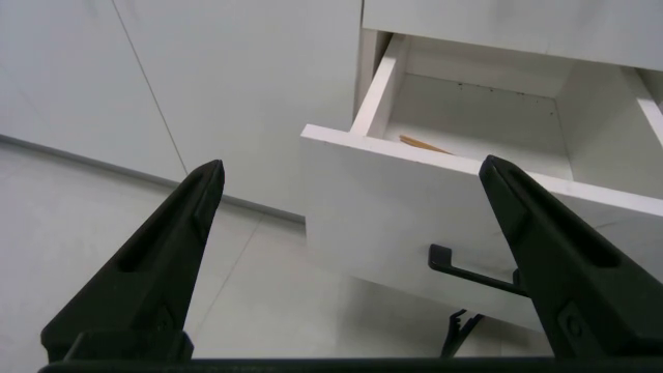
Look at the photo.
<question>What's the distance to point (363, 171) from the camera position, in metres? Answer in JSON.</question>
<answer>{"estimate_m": 0.277}</answer>
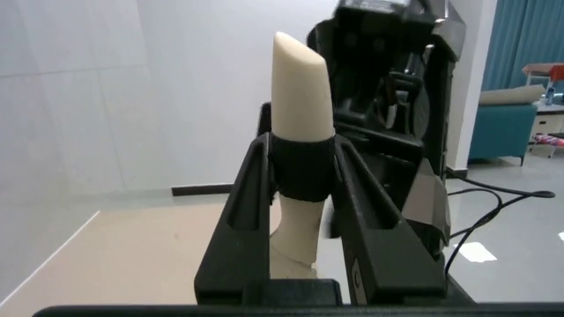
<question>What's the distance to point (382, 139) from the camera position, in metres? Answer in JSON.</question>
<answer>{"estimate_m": 0.204}</answer>
